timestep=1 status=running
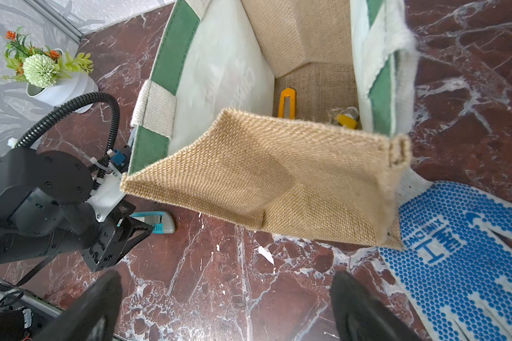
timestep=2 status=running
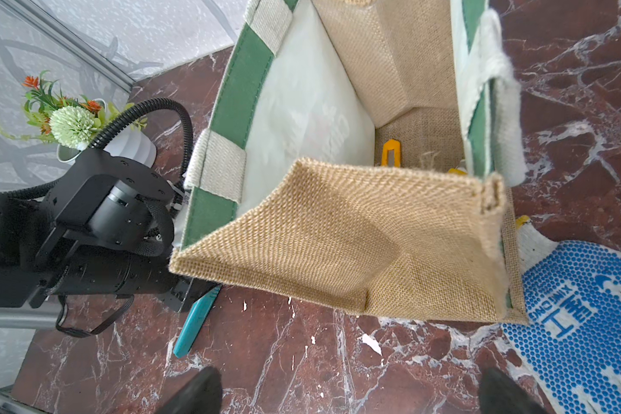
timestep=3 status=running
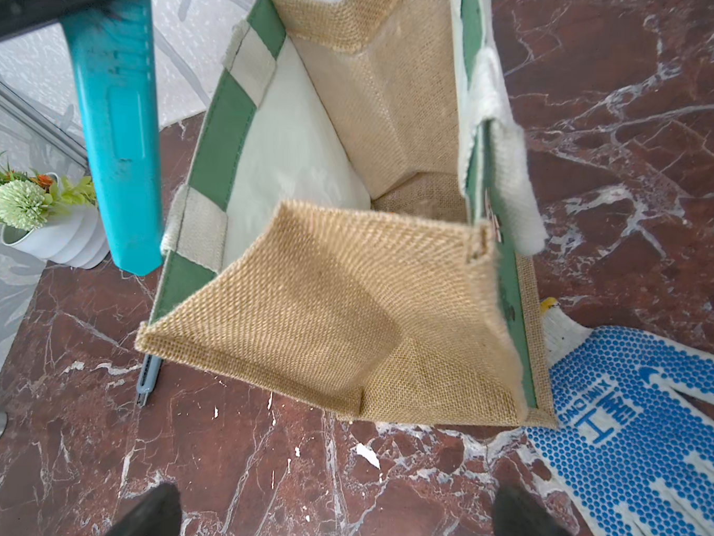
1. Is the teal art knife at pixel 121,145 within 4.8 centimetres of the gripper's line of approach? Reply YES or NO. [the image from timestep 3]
NO
